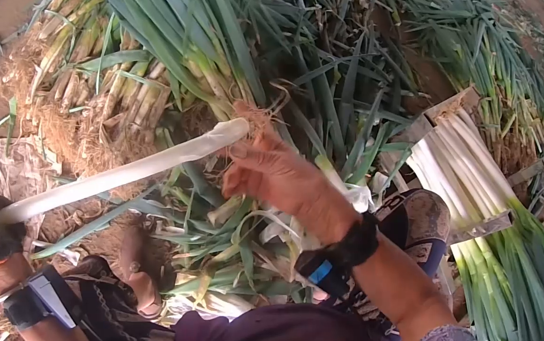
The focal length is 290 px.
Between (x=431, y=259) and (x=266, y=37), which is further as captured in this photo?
(x=266, y=37)

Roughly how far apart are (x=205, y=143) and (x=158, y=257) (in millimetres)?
526

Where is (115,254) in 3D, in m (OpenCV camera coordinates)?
(-0.405, 0.223, 0.661)

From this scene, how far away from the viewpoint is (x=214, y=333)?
15.05 inches

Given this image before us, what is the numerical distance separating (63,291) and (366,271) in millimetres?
321

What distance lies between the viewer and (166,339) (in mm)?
333

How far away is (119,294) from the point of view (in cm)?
36.8

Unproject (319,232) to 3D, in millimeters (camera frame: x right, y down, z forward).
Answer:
(54, 67, 314)

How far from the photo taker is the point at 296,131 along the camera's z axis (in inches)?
29.33

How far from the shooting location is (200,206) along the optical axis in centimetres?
73.6

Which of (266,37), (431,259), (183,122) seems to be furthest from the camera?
(266,37)

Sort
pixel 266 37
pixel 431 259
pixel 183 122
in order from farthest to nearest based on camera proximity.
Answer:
1. pixel 266 37
2. pixel 183 122
3. pixel 431 259

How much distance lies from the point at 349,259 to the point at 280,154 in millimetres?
143

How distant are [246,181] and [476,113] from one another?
105.3cm

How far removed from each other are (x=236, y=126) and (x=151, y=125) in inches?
15.92

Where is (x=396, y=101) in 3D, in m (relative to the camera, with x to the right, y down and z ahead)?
(0.418, -0.223, 0.881)

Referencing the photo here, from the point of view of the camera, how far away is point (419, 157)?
0.624 metres

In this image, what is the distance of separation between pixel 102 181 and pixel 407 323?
1.204 ft

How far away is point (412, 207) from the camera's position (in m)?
0.386

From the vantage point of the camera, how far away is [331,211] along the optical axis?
30.7cm

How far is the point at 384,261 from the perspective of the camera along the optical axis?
0.293 meters
